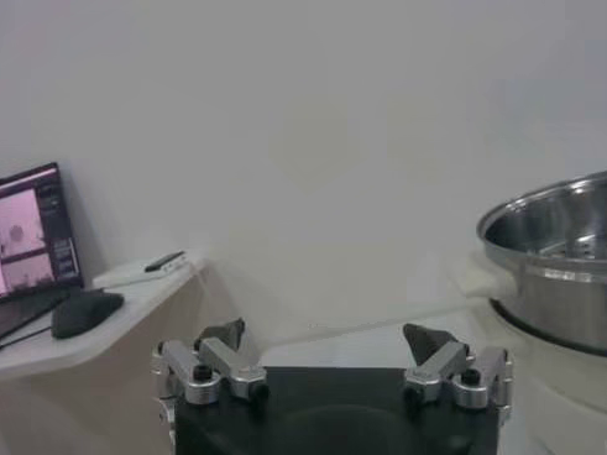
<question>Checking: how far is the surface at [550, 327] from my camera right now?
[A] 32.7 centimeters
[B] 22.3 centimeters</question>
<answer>A</answer>
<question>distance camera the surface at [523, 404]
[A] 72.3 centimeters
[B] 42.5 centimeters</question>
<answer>B</answer>
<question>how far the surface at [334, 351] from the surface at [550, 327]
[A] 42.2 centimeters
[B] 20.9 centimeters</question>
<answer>A</answer>
